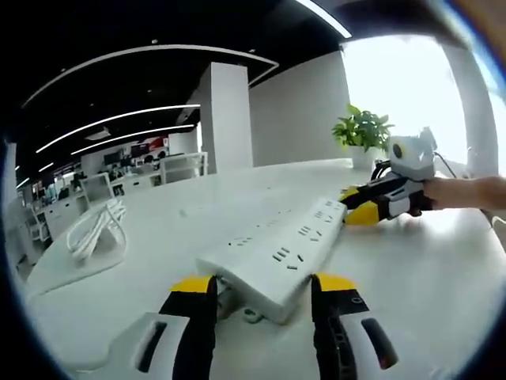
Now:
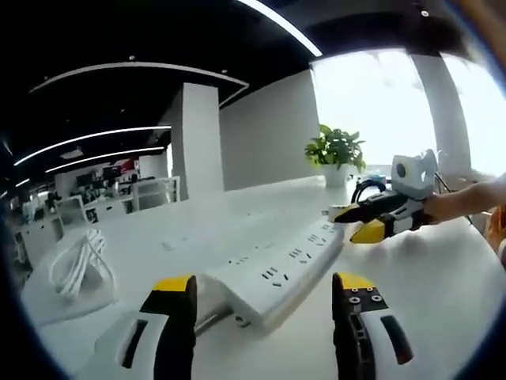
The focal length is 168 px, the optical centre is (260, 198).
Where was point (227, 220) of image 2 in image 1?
[247, 193]
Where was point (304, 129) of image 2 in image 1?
[334, 110]
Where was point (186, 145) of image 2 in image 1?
[214, 123]
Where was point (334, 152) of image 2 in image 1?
[362, 134]
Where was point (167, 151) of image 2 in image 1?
[197, 129]
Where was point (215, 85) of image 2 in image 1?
[244, 64]
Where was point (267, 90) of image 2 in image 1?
[297, 70]
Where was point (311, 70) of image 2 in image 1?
[342, 51]
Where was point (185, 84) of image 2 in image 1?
[212, 63]
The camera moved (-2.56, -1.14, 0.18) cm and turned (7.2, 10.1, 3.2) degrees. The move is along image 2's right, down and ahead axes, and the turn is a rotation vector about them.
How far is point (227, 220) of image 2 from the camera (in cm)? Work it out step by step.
Match in image 1: (247, 193)
Lens distortion: small
Corrected for the turn = (247, 193) rotated by (-7.2, -10.1, -3.2) degrees = (217, 216)
Shift in x = 217 - 227 = -10 px
Pixels from centre = 217 - 260 = -43 px
Depth = (focal length × move right - pixels from centre × move ahead) / shift = (168 × (-2.56) - (-43) × 0.18) / (-10) = (-430.08 - (-7.74)) / (-10) = -422.34 / (-10) = 42.2 cm
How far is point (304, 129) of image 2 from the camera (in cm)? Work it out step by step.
Match in image 1: (334, 110)
Lens distortion: too large to triangulate
Depth ≈ 230.2 cm
